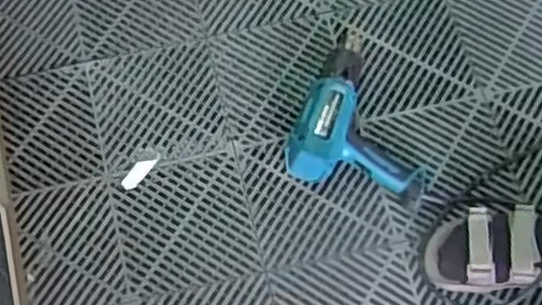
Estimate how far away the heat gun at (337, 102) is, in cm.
112.1
